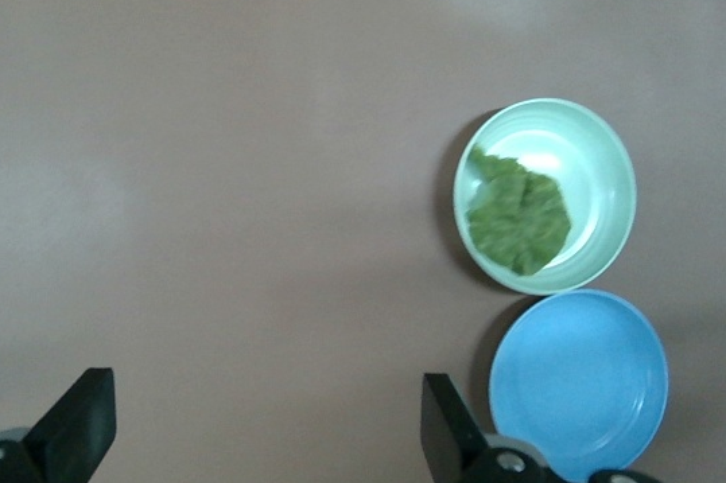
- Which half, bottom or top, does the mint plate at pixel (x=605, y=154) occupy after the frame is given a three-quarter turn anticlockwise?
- bottom
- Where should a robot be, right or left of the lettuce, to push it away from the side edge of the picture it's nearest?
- right
